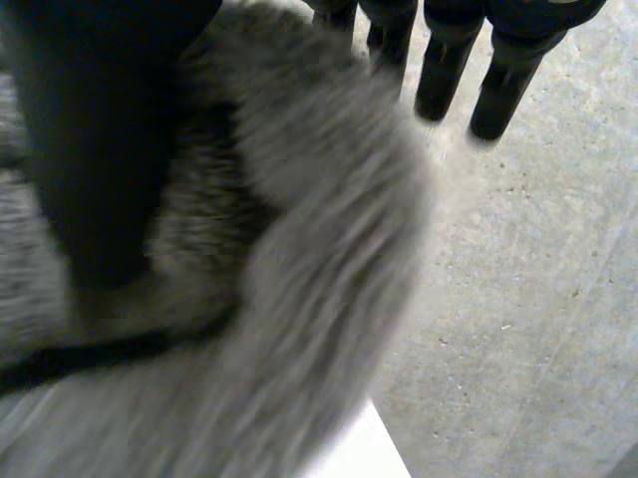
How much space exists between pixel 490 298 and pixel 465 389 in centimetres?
17.4

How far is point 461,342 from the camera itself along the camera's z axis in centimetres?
63.5

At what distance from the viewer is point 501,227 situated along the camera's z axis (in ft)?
1.921

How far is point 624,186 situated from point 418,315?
38.3cm

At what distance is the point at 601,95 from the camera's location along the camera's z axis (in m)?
0.554

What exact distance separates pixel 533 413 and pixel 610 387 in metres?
0.164

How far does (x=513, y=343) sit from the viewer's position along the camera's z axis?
660 mm

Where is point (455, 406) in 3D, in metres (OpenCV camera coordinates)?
(0.242, 0.297, 0.678)

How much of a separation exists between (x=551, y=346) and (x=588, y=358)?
0.307 ft

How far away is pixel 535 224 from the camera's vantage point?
0.596 meters

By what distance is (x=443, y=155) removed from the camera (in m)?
0.532

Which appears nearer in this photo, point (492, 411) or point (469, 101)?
point (469, 101)

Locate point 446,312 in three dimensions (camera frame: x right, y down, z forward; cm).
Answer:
(20.3, 11.9, 61.1)

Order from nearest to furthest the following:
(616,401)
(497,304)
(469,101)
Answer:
(469,101) → (497,304) → (616,401)

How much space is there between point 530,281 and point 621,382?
1.114 ft

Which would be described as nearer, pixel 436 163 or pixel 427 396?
pixel 436 163

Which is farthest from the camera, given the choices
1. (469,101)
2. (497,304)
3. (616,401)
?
(616,401)

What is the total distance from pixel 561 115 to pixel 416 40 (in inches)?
9.68

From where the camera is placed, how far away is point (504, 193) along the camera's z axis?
56.9cm

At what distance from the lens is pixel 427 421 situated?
2.217 ft

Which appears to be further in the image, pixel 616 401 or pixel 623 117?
pixel 616 401

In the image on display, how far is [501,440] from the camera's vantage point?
0.730m

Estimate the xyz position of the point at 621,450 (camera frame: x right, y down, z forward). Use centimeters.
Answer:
(63.2, 44.5, 80.6)
